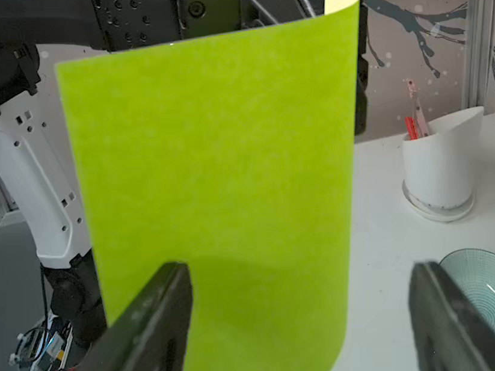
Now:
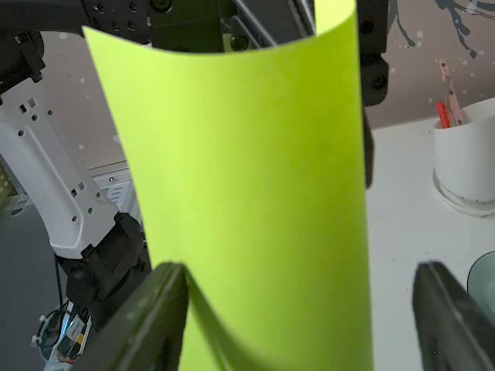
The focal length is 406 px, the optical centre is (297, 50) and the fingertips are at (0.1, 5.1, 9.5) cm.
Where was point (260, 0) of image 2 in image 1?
[278, 7]
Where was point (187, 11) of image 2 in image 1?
[215, 16]
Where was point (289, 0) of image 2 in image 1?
[299, 7]
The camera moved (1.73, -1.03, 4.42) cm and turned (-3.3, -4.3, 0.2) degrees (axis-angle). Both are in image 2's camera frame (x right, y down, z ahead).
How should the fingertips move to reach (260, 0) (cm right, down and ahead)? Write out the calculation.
In image 1: (278, 7)
Lens distortion: small
With the camera's turn undone = (278, 7) rotated by (3.3, 4.3, -0.2) degrees = (308, -17)
Parallax in x = 308 - 260 = 48 px
Pixels from centre = 308 - 297 = 11 px
Depth = (focal length · move right - pixels from centre · move ahead) / parallax = (406 · 1.73 - 11 · 4.42) / 48 = (702.38 - 48.62) / 48 = 653.76 / 48 = 13.6 cm
Right of the camera ≈ -1.2 cm
Down from the camera ≈ -1.5 cm
Offset = (right, down, depth) - fingertips = (-1.2, -1.5, 13.6) - (0.1, 5.1, 9.5) = (-1.3, -6.6, 4.1) cm
If I closed now, would that point be between the fingertips? no
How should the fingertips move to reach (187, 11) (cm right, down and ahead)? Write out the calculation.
In image 1: (215, 16)
Lens distortion: small
With the camera's turn undone = (215, 16) rotated by (3.3, 4.3, -0.2) degrees = (246, -7)
Parallax in x = 246 - 187 = 59 px
Pixels from centre = 246 - 297 = -51 px
Depth = (focal length · move right - pixels from centre · move ahead) / parallax = (406 · 1.73 - (-51) · 4.42) / 59 = (702.38 - (-225.42)) / 59 = 927.8 / 59 = 15.7 cm
Right of the camera = (x - centre x) · depth / focal length = (187 - 297) · 15.7 / 406 = -4.3 cm
Down from the camera = (y - centre y) · depth / focal length = (11 - 50) · 15.7 / 406 = -1.5 cm
Offset = (right, down, depth) - fingertips = (-4.3, -1.5, 15.7) - (0.1, 5.1, 9.5) = (-4.4, -6.6, 6.2) cm
If I closed now, would that point be between the fingertips? no
